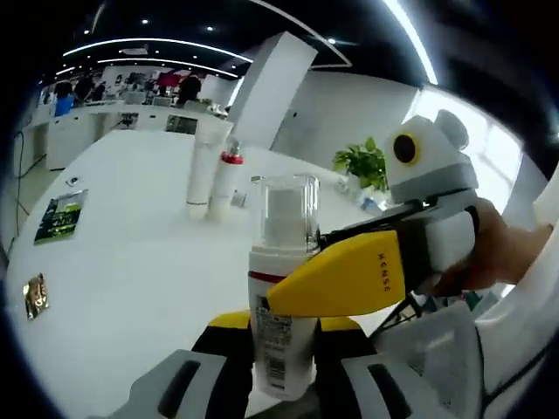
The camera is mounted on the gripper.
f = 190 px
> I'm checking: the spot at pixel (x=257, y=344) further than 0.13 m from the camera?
Nope.
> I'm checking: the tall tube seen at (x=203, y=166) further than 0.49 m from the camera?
Nope.
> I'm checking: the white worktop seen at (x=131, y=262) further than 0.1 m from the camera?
Yep.
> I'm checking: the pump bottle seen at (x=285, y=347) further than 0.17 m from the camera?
Nope.
